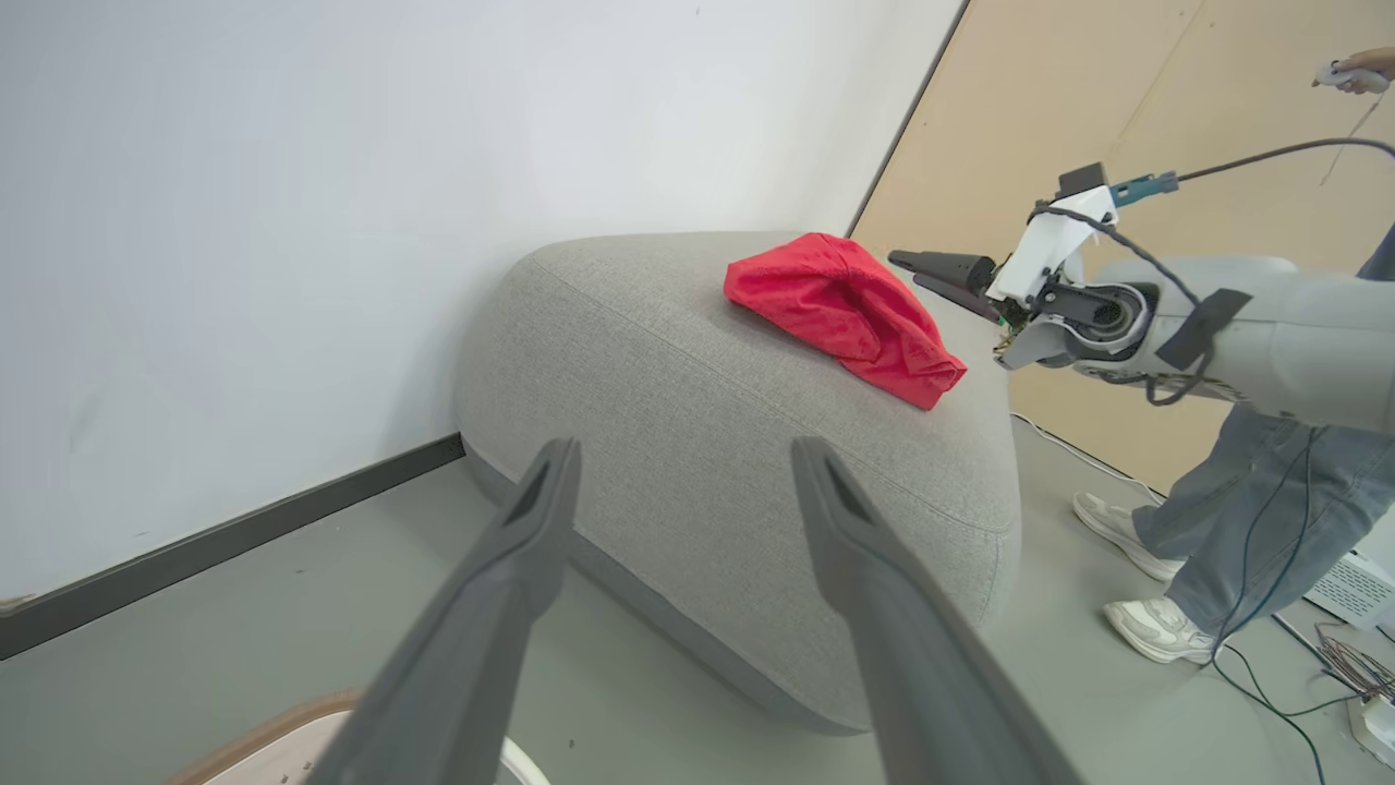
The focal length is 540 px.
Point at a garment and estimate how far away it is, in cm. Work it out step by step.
Position in the image: (845, 312)
Endpoints: (762, 253), (963, 373)
Apparent size = sqrt((963 - 762)^2 + (373 - 253)^2) = 234 px
Actual size ≈ 20.3 cm
Depth = focal length * actual size / apparent size = 540 * 20.3 / 234 = 46.8 cm
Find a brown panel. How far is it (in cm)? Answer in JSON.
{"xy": [1090, 87], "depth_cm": 138.5}
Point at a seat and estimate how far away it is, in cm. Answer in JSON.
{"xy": [707, 413], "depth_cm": 43.8}
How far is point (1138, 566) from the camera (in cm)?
117.2
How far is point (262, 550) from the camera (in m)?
0.510
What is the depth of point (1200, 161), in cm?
131.4
